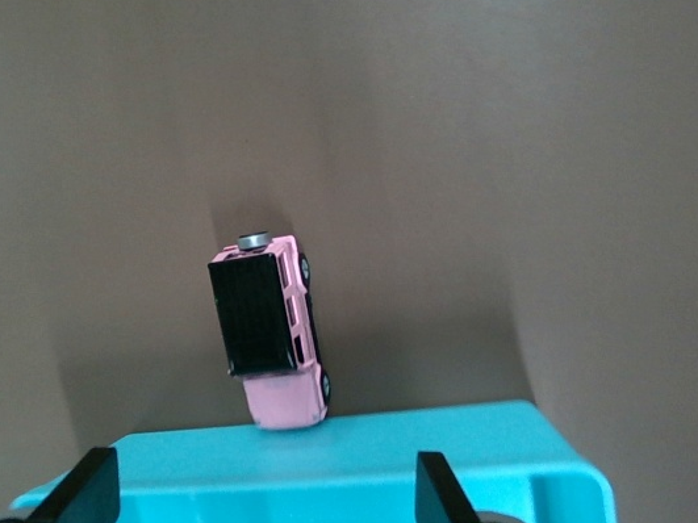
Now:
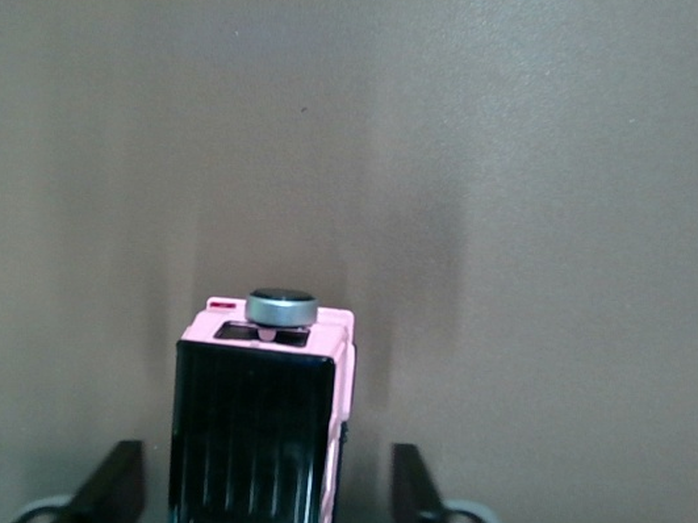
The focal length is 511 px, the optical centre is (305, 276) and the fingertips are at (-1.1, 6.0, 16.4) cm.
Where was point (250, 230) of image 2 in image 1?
[236, 210]
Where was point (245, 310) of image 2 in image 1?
[238, 247]
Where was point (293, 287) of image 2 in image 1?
[260, 230]
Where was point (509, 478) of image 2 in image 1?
[401, 303]
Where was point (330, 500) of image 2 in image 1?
[302, 326]
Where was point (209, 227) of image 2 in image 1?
[216, 214]
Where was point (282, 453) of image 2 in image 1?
[264, 301]
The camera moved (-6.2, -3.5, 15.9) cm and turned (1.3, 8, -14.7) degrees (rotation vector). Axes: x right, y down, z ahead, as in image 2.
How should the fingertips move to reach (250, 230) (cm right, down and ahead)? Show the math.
Same point in image 1: (236, 210)
Lens distortion: small
Without the rotation = (236, 210) rotated by (-1.3, -8, 14.7) degrees = (181, 195)
Disparity in x = 181 - 250 = -69 px
Pixels from centre = 181 - 305 = -124 px
Depth = (focal length * move right - pixels from centre * move ahead) / disparity = (511 * (-6.2) - (-124) * 15.9) / (-69) = (-3168.2 - (-1971.6)) / (-69) = -1196.6 / (-69) = 17.3 cm
Right of the camera = (x - centre x) * depth / focal length = (250 - 305) * 17.3 / 511 = -1.9 cm
Down from the camera = (y - centre y) * depth / focal length = (230 - 276) * 17.3 / 511 = -1.6 cm
Offset = (right, down, depth) - fingertips = (-1.9, -1.6, 17.3) - (-1.1, 6.0, 16.4) = (-0.8, -7.6, 0.9) cm
Would the fingertips close on that exact spot? no
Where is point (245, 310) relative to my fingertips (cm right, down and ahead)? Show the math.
Same point in image 1: (238, 247)
Lens distortion: small
Without the rotation = (238, 247) rotated by (-1.3, -8, 14.7) degrees = (173, 232)
Disparity in y = 232 - 310 = -78 px
Pixels from centre = 232 - 276 = -44 px
Depth = (focal length * move down - pixels from centre * move ahead) / disparity = (511 * (-3.5) - (-44) * 15.9) / (-78) = (-1788.5 - (-699.6)) / (-78) = -1088.9 / (-78) = 14.0 cm
Right of the camera = (x - centre x) * depth / focal length = (245 - 305) * 14.0 / 511 = -1.6 cm
Down from the camera = (y - centre y) * depth / focal length = (310 - 276) * 14.0 / 511 = 0.9 cm
Offset = (right, down, depth) - fingertips = (-1.6, 0.9, 14.0) - (-1.1, 6.0, 16.4) = (-0.5, -5.1, -2.4) cm
Would the fingertips close on that exact spot? no
